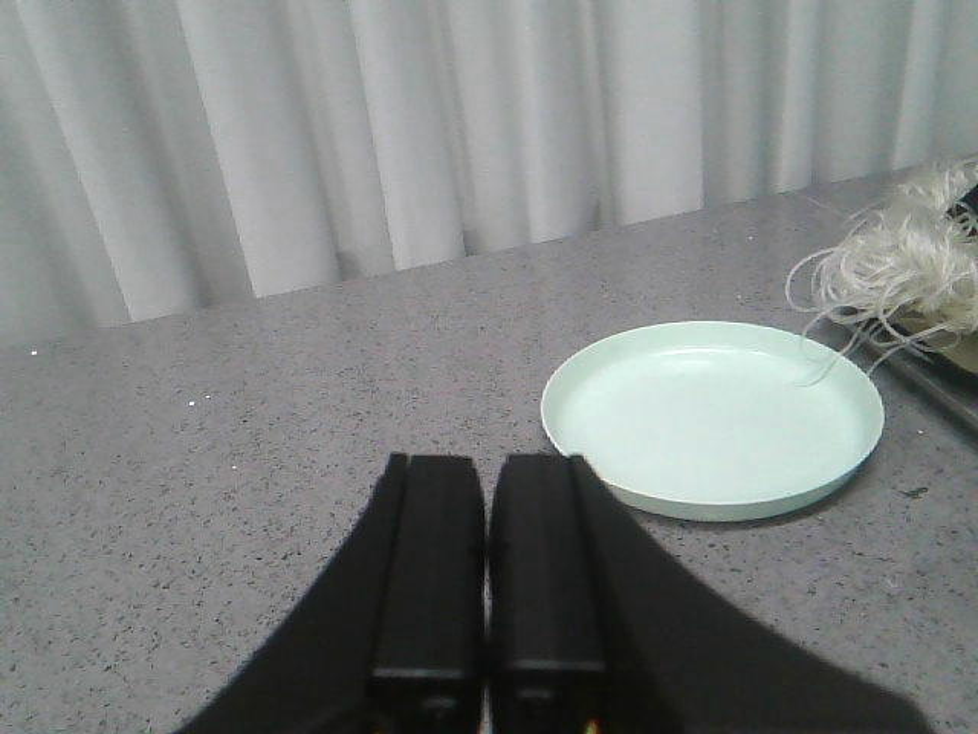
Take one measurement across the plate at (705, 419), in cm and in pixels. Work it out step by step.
Real size ~ 17.8 cm
Edge pixels: (543, 421), (882, 421)
Apparent size = 882 - 543 = 339 px
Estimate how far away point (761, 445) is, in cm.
40.9
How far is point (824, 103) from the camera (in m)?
0.77
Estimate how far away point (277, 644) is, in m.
0.07
